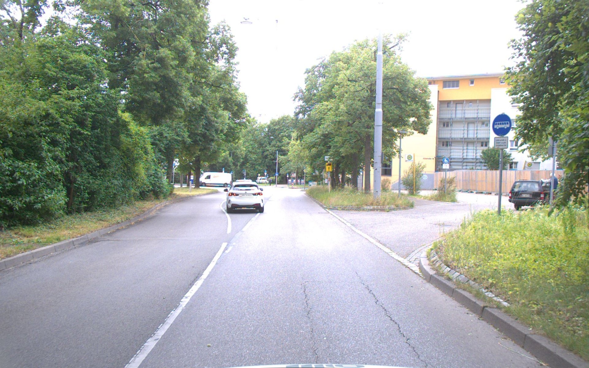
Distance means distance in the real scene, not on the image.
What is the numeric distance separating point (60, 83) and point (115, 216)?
4441mm

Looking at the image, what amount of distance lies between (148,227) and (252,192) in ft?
24.5

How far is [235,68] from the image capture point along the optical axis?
2363cm

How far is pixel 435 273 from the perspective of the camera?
780 centimetres

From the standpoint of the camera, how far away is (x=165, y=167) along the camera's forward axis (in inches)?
1445

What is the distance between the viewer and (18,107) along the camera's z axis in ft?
40.9

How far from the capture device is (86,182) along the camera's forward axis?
16.1 meters

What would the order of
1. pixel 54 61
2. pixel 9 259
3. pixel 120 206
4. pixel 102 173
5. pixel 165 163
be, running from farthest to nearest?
pixel 165 163
pixel 120 206
pixel 102 173
pixel 54 61
pixel 9 259

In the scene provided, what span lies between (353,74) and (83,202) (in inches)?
655

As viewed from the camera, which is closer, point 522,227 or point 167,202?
point 522,227

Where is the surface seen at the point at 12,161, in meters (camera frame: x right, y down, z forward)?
(-7.06, -0.46, 12.17)

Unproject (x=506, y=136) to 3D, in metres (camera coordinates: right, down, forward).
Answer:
(5.59, -1.14, 13.37)

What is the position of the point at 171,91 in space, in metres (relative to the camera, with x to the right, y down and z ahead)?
(-4.91, -3.28, 19.05)

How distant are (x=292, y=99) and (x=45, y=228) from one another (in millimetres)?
30491

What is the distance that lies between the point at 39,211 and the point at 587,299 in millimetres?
12049

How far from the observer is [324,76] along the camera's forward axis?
40851 mm

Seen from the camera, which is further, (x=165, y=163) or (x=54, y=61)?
(x=165, y=163)

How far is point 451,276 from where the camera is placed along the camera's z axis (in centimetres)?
729

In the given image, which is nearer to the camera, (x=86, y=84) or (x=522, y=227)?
(x=522, y=227)

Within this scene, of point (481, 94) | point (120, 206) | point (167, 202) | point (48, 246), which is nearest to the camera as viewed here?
point (48, 246)

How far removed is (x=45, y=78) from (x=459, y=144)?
2544 inches

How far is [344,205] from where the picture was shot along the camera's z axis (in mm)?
26660

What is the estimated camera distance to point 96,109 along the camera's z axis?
15475mm
